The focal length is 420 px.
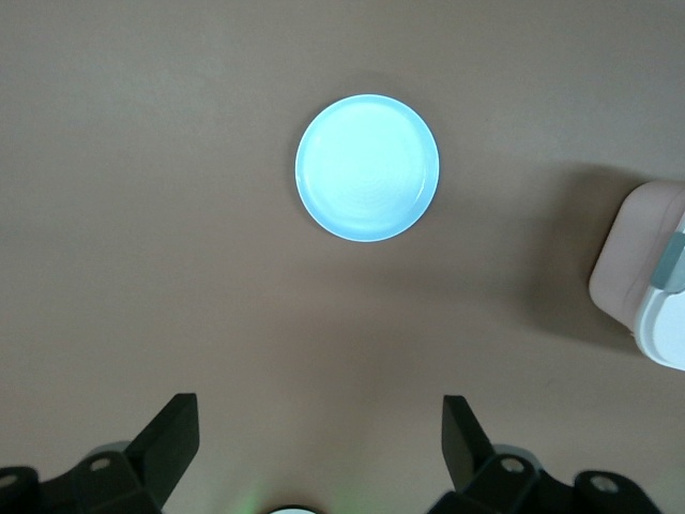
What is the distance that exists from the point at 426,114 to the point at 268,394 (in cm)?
46.4

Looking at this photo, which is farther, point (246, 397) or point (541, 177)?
point (246, 397)

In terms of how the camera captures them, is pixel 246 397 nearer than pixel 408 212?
No

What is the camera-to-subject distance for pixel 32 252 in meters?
0.552

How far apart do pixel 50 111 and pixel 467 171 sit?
0.536m

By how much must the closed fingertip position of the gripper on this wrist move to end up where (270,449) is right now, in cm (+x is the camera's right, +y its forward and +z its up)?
(-11.0, 49.5, -23.7)

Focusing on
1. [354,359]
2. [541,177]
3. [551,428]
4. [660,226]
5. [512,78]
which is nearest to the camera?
[660,226]

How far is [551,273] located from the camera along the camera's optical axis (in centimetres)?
61.0

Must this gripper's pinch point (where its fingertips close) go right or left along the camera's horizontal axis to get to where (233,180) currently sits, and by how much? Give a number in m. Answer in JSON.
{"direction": "left", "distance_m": 0.137}

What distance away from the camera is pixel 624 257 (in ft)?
1.770

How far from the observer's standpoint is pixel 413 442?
0.675m

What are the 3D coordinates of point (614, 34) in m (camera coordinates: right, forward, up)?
(0.345, 0.527, 0.290)

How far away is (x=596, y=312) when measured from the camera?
2.073 feet

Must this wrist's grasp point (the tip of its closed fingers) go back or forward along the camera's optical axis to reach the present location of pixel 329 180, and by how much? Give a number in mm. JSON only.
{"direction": "forward", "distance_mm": 381}

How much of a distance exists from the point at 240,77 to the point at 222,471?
0.592 m

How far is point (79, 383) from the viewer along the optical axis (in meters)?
0.608

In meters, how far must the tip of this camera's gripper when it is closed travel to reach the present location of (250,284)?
0.438

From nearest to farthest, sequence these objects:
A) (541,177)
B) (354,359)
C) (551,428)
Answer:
(541,177)
(354,359)
(551,428)

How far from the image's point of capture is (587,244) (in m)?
0.602

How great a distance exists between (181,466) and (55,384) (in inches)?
24.13

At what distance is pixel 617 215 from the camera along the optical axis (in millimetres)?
592

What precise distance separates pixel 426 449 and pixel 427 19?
2.073 ft

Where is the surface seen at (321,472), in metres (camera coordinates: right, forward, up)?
(-0.040, 0.678, -0.347)

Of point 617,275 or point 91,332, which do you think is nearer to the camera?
point 617,275

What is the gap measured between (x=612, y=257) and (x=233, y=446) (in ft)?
2.052

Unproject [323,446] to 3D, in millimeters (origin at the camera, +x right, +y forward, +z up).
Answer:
(-36, 664, -296)

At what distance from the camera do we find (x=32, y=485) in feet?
0.322
